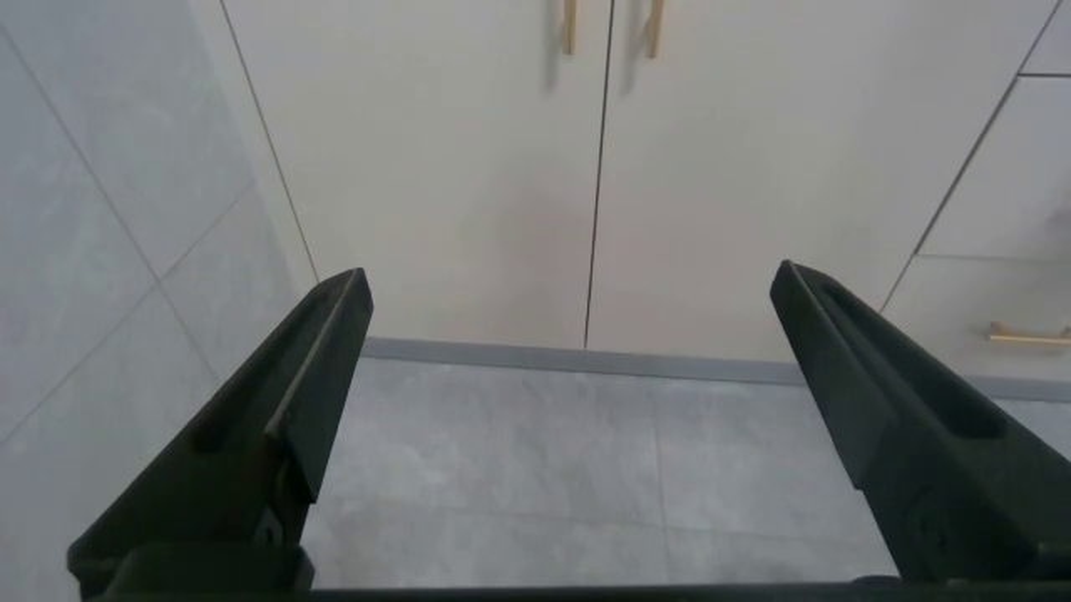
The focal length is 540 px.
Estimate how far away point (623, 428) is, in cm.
92.0
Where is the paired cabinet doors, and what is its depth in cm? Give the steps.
Pixel: (584, 168)
Edges: (286, 179), (951, 179)
Size in pixels = 951 − 286 = 665 px
Physical size ≈ 81.7 cm
Distance from the camera = focal length × physical size / size in pixels = 540 × 81.7 / 665 = 66.3 cm
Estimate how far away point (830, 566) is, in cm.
74.7
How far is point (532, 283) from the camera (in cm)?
80.2
